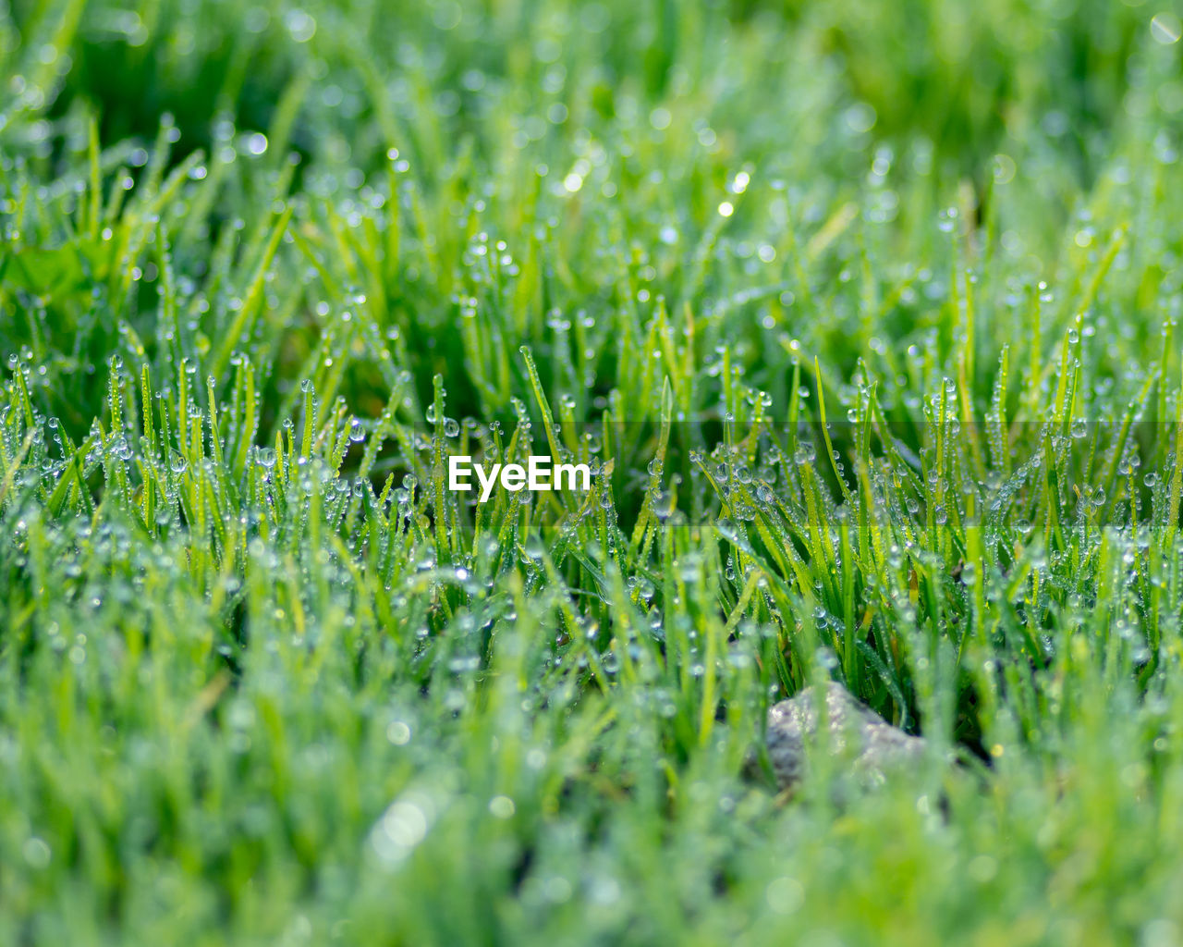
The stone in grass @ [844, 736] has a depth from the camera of 36.7 centimetres.
